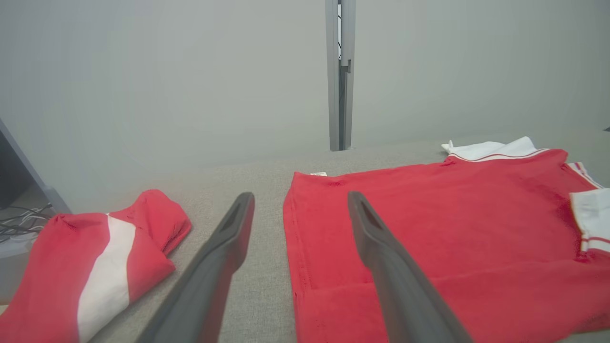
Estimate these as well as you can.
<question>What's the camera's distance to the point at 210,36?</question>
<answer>56.2cm</answer>
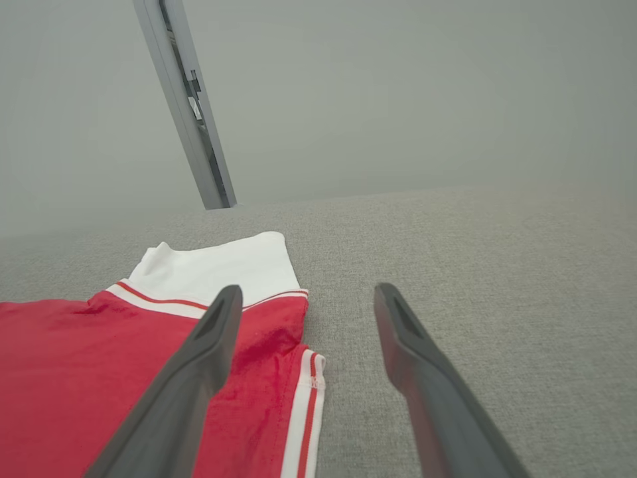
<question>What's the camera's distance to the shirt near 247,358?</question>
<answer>16.9cm</answer>
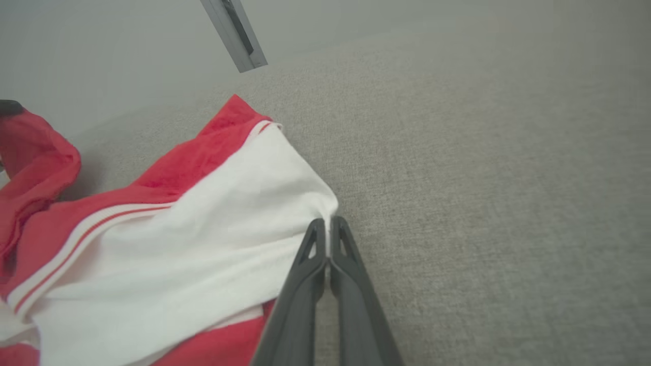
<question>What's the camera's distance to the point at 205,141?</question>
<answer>16.6cm</answer>
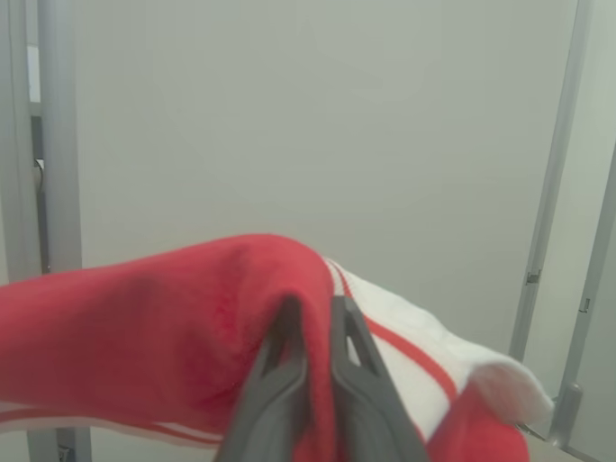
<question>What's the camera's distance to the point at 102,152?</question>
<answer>52.7cm</answer>
